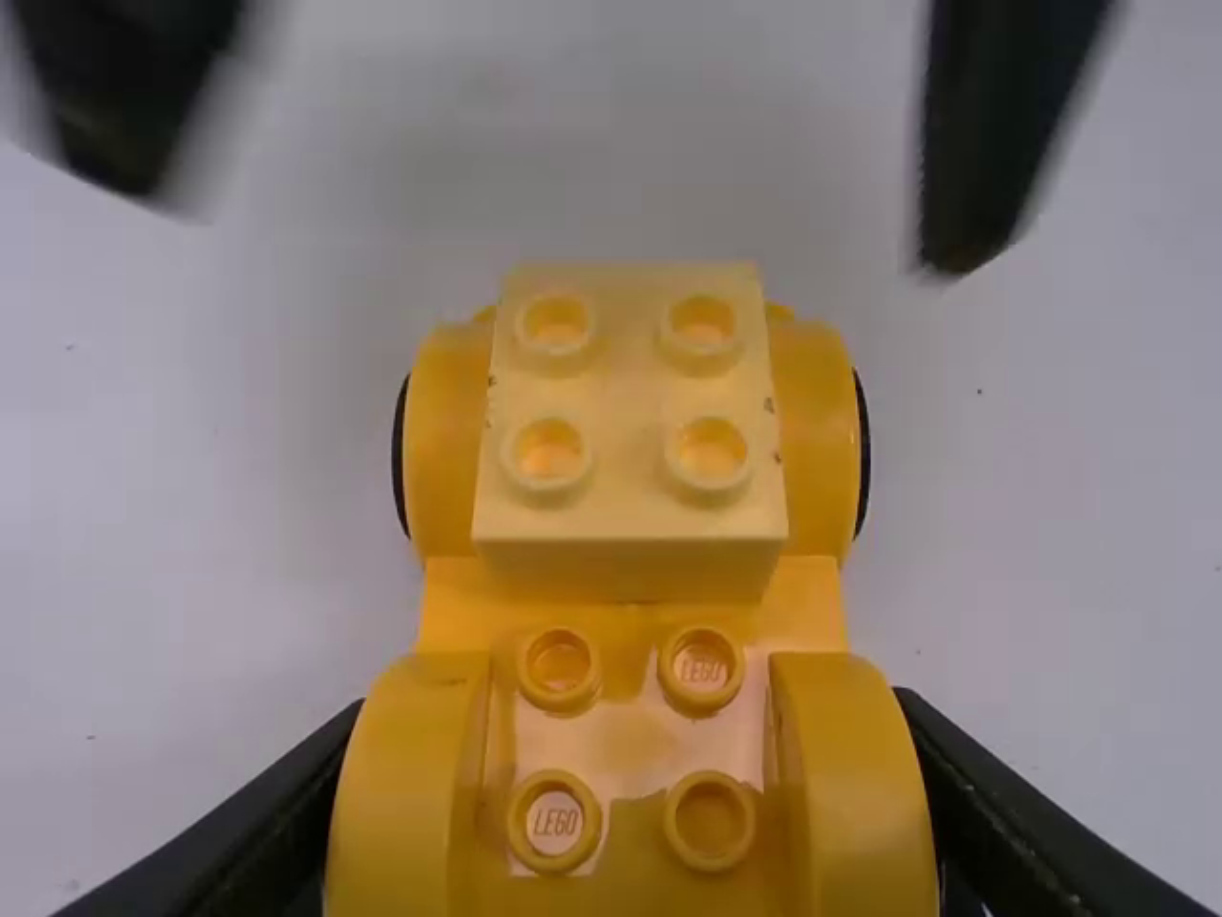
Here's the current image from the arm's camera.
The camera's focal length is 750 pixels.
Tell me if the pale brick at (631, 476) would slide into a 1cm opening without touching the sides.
Nope.
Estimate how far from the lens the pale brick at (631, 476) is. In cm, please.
7.6cm.
